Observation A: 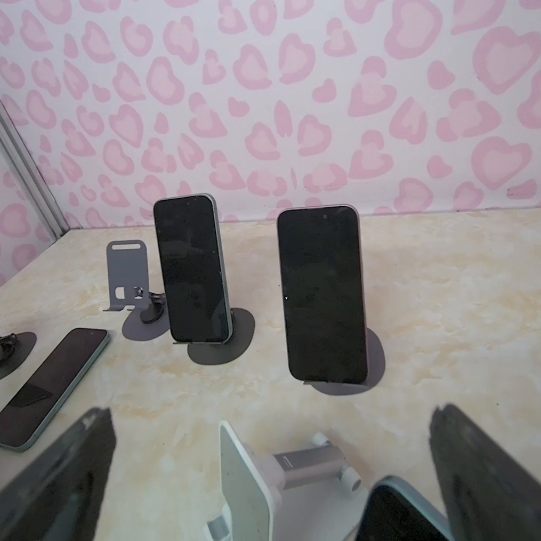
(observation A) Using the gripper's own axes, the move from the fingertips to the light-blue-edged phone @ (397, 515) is 2.1 in to the right, 3.0 in down and 0.6 in forward.
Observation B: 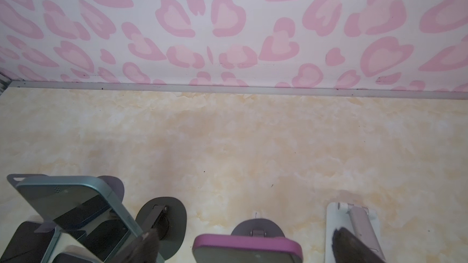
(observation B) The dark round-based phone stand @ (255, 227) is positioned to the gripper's right.
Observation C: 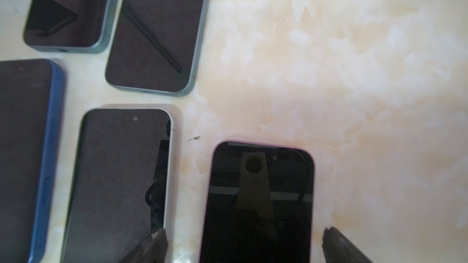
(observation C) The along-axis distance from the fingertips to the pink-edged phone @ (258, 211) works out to 1.0 in.
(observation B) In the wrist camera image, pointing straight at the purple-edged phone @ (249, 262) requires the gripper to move down.
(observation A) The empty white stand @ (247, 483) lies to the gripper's left.
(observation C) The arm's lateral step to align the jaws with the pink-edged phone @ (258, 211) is 0.4 in to the right.
